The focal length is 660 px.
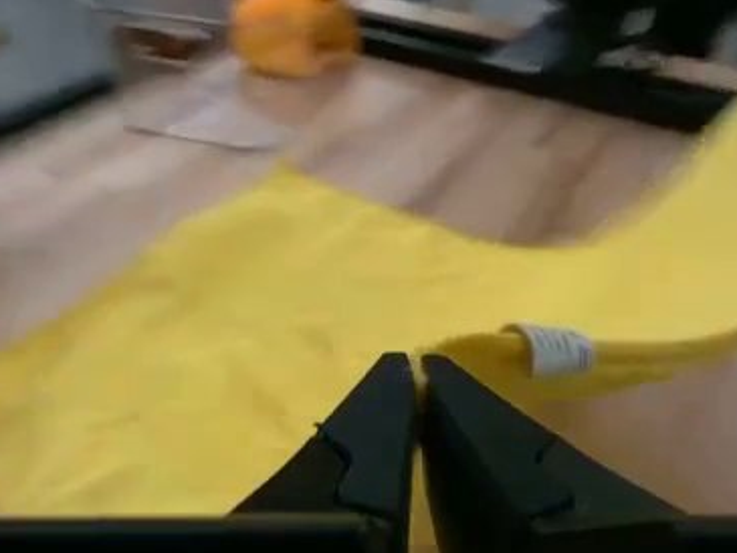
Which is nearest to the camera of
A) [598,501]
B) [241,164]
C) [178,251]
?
[598,501]

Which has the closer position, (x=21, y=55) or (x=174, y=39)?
(x=174, y=39)

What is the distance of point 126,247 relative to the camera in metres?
0.422

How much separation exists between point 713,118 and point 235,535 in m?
0.604

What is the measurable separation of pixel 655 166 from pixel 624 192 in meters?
0.052

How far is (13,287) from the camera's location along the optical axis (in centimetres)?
38.9

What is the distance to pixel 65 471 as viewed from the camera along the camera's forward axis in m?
0.292

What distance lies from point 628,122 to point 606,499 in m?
0.574

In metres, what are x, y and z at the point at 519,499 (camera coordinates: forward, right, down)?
(0.062, 0.014, 0.021)

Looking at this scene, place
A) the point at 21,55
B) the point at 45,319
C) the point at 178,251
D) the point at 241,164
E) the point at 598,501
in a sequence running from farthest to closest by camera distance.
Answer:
the point at 21,55, the point at 241,164, the point at 178,251, the point at 45,319, the point at 598,501

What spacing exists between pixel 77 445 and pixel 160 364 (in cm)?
5.9

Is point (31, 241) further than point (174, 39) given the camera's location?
No

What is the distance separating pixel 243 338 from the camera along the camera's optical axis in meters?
0.361

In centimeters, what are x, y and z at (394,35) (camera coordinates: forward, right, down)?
(68.8, 2.7, -25.5)

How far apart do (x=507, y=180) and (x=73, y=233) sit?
0.313 meters

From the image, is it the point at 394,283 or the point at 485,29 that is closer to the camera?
the point at 394,283

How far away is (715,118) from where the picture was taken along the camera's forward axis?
1.780 feet

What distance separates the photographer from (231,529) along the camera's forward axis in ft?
0.115

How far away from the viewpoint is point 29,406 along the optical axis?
32.0cm

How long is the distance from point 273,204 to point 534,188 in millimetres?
192

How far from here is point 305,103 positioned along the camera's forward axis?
0.594 meters

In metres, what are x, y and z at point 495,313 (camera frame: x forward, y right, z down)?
(0.376, 0.072, 0.021)

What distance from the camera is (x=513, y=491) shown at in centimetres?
6.3
